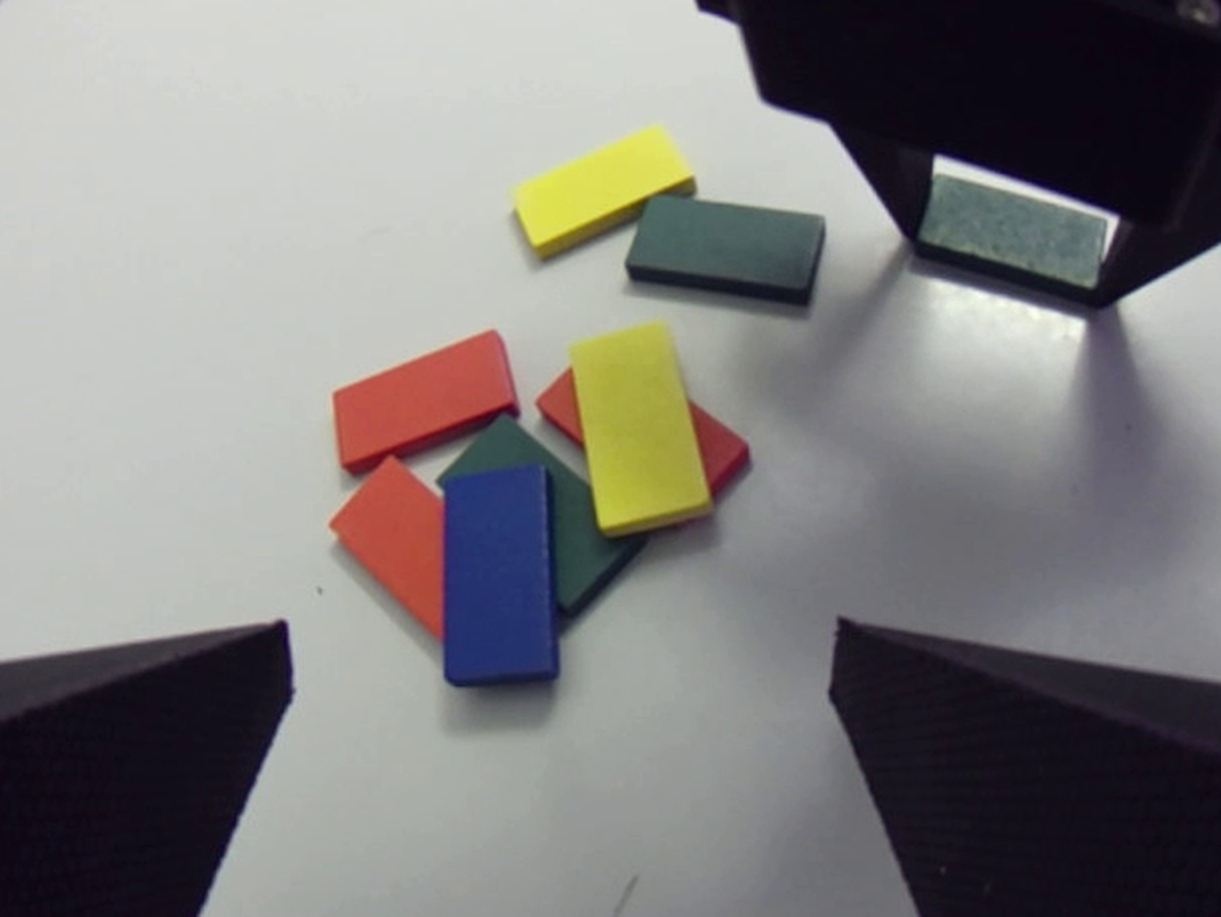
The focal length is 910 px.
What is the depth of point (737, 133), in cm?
21.8
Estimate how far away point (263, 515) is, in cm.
20.4
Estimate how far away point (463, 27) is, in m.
0.273
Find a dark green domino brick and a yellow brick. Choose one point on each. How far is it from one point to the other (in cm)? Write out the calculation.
Dark green domino brick: pixel (723, 249), depth ≈ 19.5 cm
Yellow brick: pixel (589, 193), depth ≈ 21.5 cm
Gap across the image ≈ 3.3 cm
Depth gap = 21.5 - 19.5 = 2.0 cm
Straight-line distance = √(gap across the image² + depth gap²) = √(3.3² + 2.0²) = 3.9 cm
